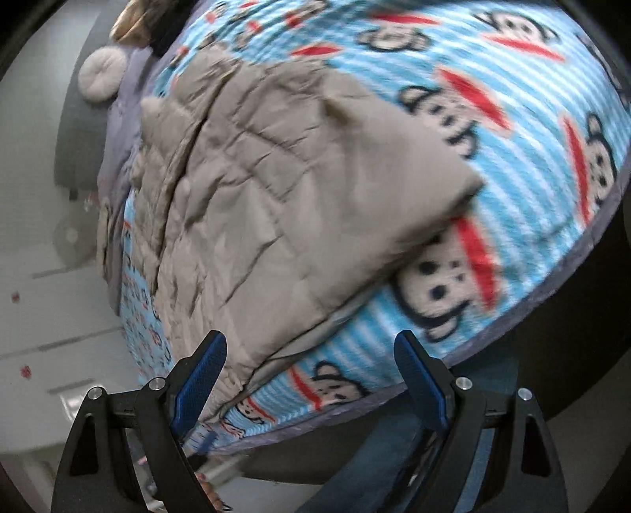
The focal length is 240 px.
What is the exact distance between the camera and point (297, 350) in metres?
0.168

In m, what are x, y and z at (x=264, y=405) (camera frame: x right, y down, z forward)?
(-0.050, 0.152, 0.241)

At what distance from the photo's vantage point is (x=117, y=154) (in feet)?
2.484

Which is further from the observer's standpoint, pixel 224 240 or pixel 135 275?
pixel 135 275

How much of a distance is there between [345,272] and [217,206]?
0.186 meters

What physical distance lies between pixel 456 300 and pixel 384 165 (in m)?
0.087

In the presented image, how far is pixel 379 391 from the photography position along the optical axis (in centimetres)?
16.7

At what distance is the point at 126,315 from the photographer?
2.983 ft

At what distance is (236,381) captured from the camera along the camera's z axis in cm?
23.2

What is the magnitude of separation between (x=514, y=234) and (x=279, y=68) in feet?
0.839

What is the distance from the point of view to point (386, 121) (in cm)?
11.9

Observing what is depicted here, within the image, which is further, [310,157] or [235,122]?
[235,122]

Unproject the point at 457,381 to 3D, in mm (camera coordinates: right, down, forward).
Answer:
(52, 39, 68)

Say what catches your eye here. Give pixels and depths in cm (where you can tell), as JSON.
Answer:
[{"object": "round pale cushion", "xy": [100, 75]}, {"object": "coat", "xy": [276, 204], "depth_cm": 19.1}, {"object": "blanket", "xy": [512, 98]}]

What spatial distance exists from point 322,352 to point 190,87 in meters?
0.387

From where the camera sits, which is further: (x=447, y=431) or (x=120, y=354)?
(x=120, y=354)

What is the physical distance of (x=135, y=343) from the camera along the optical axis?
89.6cm

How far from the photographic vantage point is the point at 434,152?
0.337 ft
